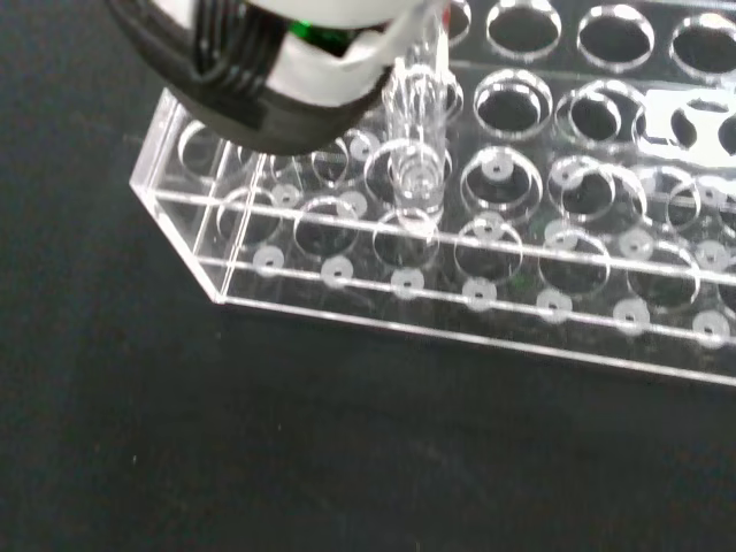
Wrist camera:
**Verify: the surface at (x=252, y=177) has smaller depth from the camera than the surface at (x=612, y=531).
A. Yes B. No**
B. No

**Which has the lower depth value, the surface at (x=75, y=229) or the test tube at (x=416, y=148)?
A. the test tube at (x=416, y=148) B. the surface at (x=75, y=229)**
A. the test tube at (x=416, y=148)

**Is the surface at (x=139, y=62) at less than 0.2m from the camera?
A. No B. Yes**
A. No

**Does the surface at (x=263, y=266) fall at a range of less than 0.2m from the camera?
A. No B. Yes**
A. No

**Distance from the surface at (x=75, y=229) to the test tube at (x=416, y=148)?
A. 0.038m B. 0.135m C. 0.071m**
B. 0.135m

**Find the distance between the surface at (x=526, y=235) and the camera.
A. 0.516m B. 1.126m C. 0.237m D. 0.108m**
C. 0.237m

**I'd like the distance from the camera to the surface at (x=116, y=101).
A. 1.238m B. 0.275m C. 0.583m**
B. 0.275m

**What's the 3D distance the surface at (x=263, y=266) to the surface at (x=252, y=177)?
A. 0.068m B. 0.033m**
B. 0.033m

